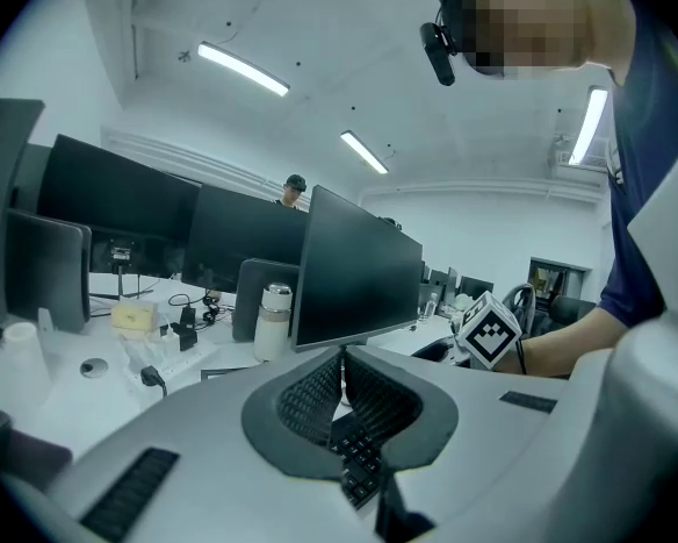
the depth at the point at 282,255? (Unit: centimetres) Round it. 66 centimetres
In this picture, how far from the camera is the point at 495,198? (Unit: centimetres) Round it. 245 centimetres
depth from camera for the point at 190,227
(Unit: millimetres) 496 millimetres
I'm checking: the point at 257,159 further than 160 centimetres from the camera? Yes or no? yes
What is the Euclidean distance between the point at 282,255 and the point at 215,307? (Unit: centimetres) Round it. 34 centimetres
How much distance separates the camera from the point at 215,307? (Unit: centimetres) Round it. 60 centimetres
